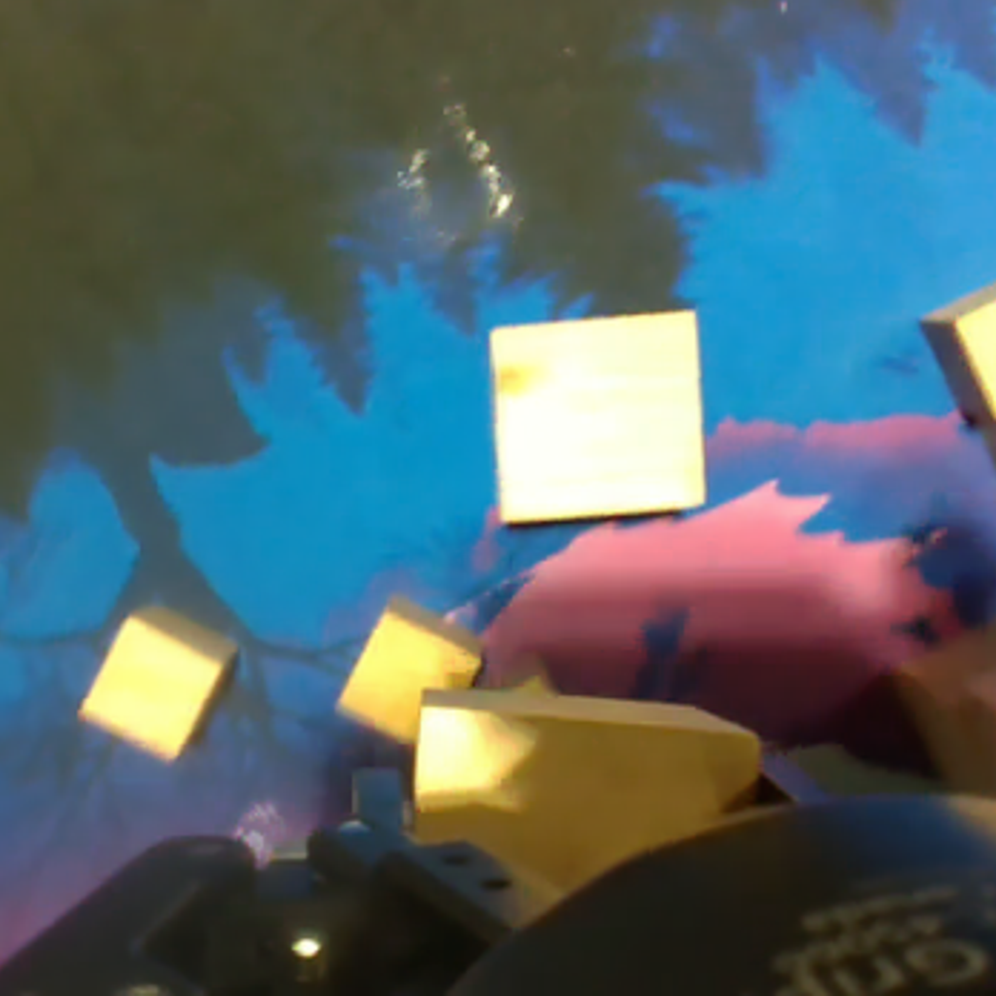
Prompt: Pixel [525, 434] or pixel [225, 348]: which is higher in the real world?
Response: Pixel [525, 434]

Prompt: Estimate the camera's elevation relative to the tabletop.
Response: 15 inches

